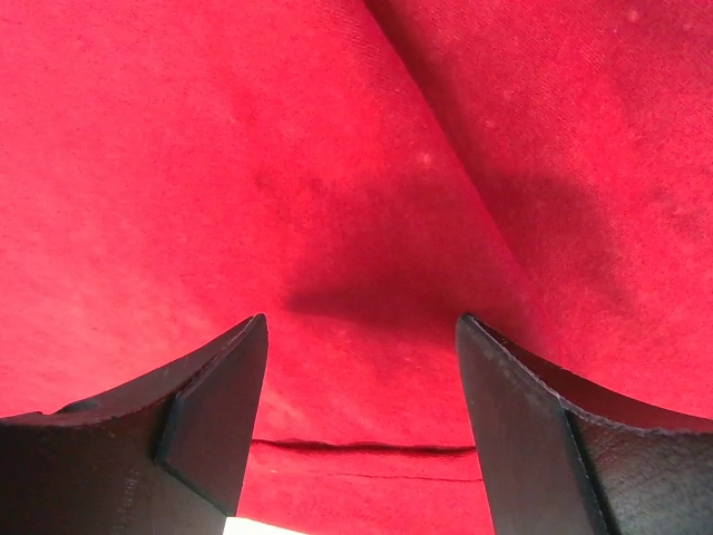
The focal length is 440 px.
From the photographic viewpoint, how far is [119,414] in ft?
0.218

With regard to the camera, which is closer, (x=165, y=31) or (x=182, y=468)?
(x=182, y=468)

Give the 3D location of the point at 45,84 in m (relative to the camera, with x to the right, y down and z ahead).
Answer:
(-0.100, -0.060, 0.136)

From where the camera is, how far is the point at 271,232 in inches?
5.75

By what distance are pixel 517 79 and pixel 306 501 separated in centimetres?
21.4

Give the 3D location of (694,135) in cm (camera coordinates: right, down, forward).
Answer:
(8.1, -3.4, 10.7)

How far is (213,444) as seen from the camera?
0.320 feet

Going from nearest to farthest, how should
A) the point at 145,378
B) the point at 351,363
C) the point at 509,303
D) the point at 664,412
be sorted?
the point at 664,412, the point at 145,378, the point at 509,303, the point at 351,363

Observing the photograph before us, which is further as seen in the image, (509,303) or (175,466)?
(509,303)

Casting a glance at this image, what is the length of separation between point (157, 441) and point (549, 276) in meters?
0.113

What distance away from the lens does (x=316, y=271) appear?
0.491 feet

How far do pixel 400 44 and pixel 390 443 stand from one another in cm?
15.4

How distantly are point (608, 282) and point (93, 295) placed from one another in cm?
19.2

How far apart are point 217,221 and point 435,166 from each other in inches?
2.95

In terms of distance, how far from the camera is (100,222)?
0.159 m

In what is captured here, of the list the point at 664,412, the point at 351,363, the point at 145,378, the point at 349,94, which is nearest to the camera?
the point at 664,412

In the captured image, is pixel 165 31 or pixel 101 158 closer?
pixel 165 31

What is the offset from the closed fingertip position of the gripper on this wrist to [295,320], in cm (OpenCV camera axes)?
(-2.4, -0.1, 1.4)

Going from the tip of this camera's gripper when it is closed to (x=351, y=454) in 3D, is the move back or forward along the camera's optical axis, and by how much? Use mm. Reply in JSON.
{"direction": "forward", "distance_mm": 44}

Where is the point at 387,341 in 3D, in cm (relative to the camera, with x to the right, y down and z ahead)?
(0.8, 2.4, 16.0)

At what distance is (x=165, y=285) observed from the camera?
0.550ft

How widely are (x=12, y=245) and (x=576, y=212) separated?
208mm

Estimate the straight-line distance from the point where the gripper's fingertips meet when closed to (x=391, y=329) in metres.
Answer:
0.013

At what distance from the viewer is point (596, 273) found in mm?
130

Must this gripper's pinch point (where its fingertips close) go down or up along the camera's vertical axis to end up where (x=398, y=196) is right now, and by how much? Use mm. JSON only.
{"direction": "up", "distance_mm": 41}

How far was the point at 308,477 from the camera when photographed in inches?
8.45

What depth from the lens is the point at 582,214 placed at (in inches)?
4.80
